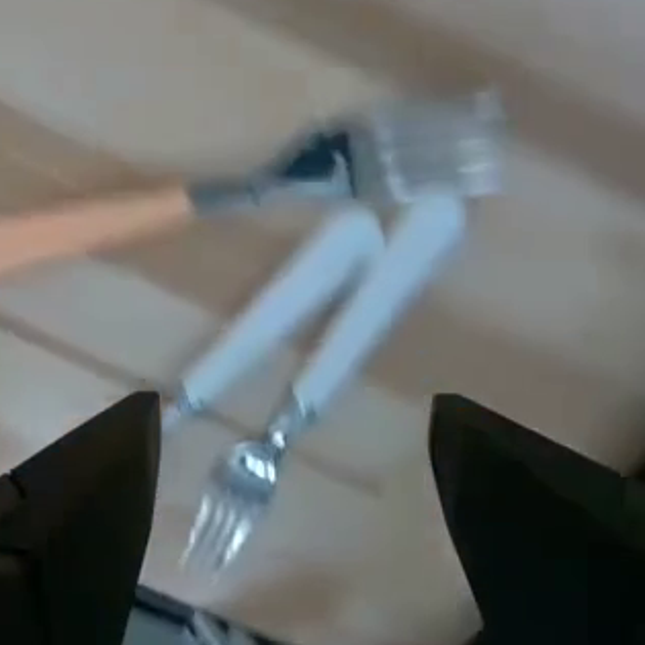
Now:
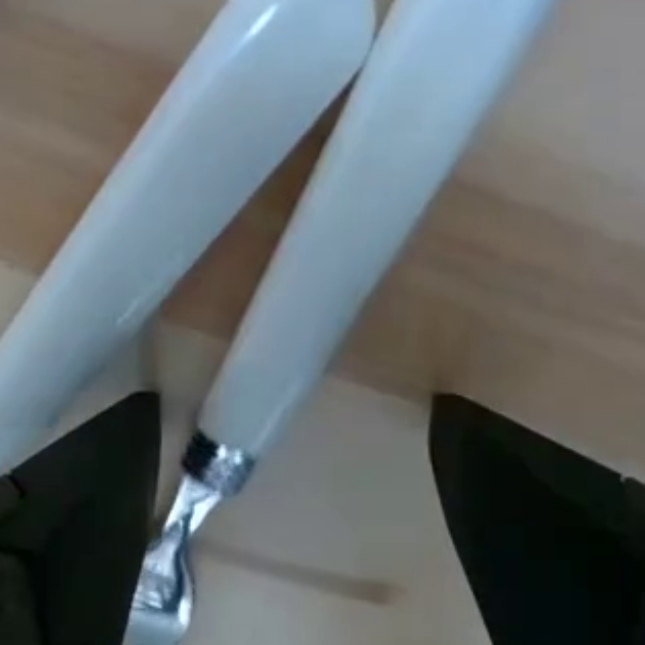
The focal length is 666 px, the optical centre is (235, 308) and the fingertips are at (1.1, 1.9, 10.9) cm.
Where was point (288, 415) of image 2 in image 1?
[333, 394]
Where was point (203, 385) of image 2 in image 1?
[294, 375]
